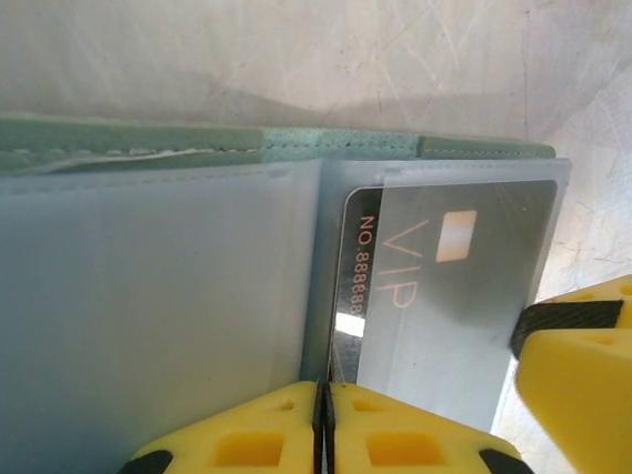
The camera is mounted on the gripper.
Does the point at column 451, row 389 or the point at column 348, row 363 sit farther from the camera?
the point at column 451, row 389

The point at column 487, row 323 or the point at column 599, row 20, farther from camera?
the point at column 599, row 20

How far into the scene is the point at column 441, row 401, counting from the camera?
11.0 cm

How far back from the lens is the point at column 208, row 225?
6.6 cm

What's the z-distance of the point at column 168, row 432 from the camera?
7.3 cm

